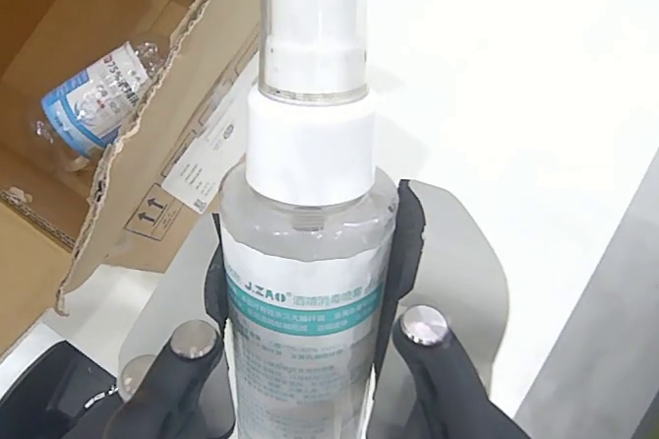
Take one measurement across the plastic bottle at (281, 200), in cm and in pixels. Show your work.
Physical size: about 3.7 cm
Edge pixels: (221, 192), (394, 215)
Size in the image = sqrt((394 - 221)^2 + (215 - 192)^2) = 175 px
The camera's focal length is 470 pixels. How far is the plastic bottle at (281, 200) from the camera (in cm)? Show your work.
Distance from the camera = focal length * physical size / size in the image = 470 * 3.7 / 175 = 9.9 cm
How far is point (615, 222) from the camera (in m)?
0.374
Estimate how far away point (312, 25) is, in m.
0.079
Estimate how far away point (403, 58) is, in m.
0.430
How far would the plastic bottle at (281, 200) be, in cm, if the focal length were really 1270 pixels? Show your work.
Distance from the camera = focal length * physical size / size in the image = 1270 * 3.7 / 175 = 26.9 cm
